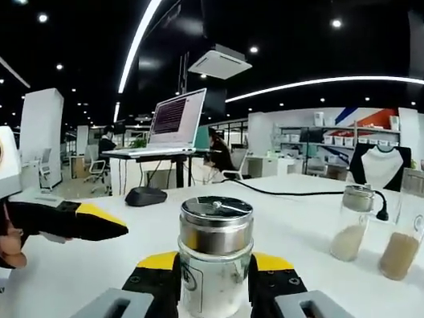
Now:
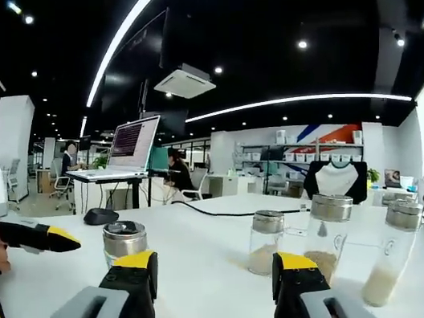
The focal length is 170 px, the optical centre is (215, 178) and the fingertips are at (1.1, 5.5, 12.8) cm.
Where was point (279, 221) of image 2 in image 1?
[371, 197]
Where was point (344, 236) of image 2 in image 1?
out of view
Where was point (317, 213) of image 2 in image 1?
[411, 187]
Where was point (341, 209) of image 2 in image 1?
out of view
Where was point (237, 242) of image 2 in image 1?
[307, 224]
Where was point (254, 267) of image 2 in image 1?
[337, 251]
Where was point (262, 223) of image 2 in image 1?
[354, 199]
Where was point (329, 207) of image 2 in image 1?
[421, 181]
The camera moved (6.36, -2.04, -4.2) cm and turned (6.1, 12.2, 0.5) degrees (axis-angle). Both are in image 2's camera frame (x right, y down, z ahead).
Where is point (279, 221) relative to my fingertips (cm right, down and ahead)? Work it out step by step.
In image 1: (371, 197)
Lens distortion: too large to triangulate
Estimated depth ≈ 20.8 cm
Right of the camera ≈ 8.5 cm
Down from the camera ≈ 5.7 cm
Offset = (right, down, depth) - fingertips = (8.5, 5.7, 20.8) - (1.1, 5.5, 12.8) = (7.4, 0.2, 8.0) cm
Between the fingers? no
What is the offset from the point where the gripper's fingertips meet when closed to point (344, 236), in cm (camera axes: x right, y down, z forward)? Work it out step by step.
In image 1: out of view, so can't triangulate
Estimated depth ≈ 14.3 cm
Right of the camera ≈ 14.7 cm
Down from the camera ≈ 6.6 cm
Offset = (right, down, depth) - fingertips = (14.7, 6.6, 14.3) - (1.1, 5.5, 12.8) = (13.6, 1.1, 1.5) cm
Between the fingers? no
